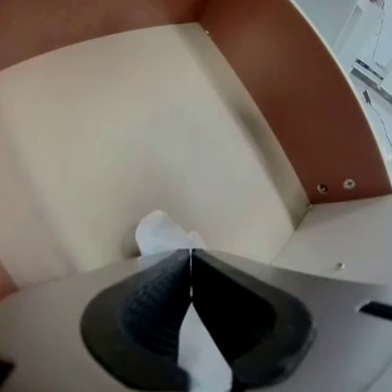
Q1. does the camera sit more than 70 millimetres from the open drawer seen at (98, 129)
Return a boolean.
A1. True

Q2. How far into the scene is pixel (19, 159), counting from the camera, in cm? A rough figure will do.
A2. About 10 centimetres.

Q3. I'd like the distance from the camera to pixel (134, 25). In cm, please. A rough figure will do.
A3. About 13 centimetres.

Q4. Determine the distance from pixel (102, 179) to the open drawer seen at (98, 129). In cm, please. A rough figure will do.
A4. About 4 centimetres.

